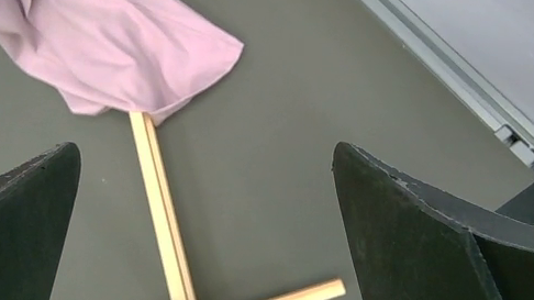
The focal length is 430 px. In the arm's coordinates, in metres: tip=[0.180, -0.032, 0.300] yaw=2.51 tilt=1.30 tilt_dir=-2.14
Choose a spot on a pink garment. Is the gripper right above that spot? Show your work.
Pink garment: at (76, 14)
Spot straight below the gripper: (276, 237)
Gap right in the image ≈ -0.191 m
Gap up in the image ≈ 0.219 m
Image right, in the arm's axes = (cos(yaw), sin(yaw)) = (cos(2.51), sin(2.51)) = (-0.807, 0.590)
Image up, in the arm's axes = (-sin(yaw), cos(yaw)) = (-0.590, -0.807)
Move = gap right × image right + gap up × image up = -0.191 × (-0.807, 0.590) + 0.219 × (-0.590, -0.807) = (0.025, -0.289) m
New position = tip + move = (0.180, -0.032) + (0.025, -0.289) = (0.205, -0.321) m
Length of the move = √(0.025² + (-0.289)²) = 0.290 m
Lined up (within 0.02 m)? 0.290 ≥ 0.02, so no
